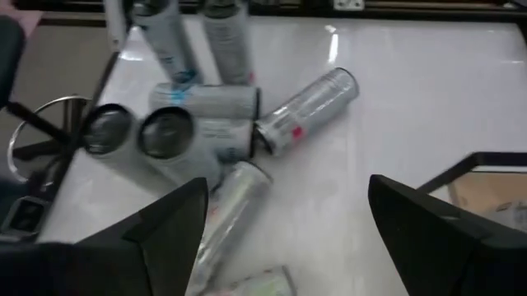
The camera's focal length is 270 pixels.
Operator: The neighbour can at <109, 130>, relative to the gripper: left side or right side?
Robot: Left
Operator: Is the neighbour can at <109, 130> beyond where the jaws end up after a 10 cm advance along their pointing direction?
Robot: Yep
